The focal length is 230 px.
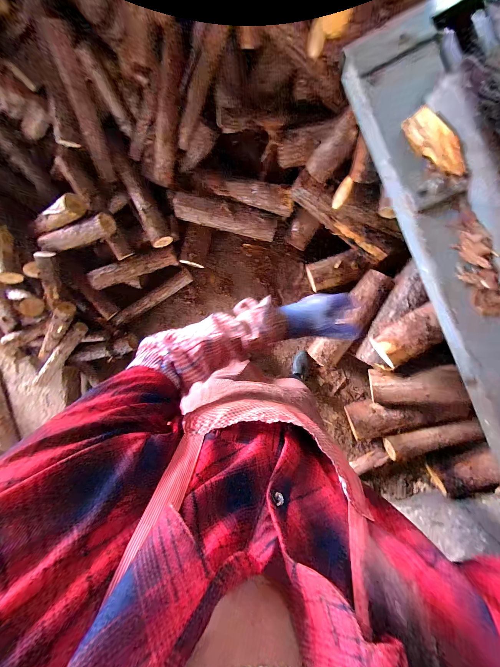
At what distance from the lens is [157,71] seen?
943 mm

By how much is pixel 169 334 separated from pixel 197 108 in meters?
1.172

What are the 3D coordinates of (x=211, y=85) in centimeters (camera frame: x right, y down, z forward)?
(-15.9, -101.2, 95.4)

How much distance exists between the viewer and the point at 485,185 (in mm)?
379

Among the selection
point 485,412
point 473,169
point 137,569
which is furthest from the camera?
point 485,412

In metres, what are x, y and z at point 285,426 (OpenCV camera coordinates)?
(0.037, 0.097, 0.243)

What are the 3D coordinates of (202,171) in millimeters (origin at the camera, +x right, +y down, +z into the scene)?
(-236, -807, 1165)

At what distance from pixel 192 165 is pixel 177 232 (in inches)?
12.81

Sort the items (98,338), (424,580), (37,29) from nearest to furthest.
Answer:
(424,580) → (37,29) → (98,338)

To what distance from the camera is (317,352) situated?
120.3 cm

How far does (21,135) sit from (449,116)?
1.708m

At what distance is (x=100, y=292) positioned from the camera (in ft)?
4.529

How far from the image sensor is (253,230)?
1232 millimetres

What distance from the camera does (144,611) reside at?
0.100m

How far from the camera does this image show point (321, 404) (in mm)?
1339

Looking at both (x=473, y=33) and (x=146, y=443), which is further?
(x=473, y=33)

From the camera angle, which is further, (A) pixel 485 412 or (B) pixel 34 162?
(B) pixel 34 162

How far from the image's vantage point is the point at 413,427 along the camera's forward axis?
3.671ft

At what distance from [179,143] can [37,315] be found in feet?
5.028

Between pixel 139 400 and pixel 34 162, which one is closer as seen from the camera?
pixel 139 400

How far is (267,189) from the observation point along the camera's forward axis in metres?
1.112

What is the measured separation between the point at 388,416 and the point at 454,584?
109.0 cm

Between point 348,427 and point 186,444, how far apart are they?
1.318m
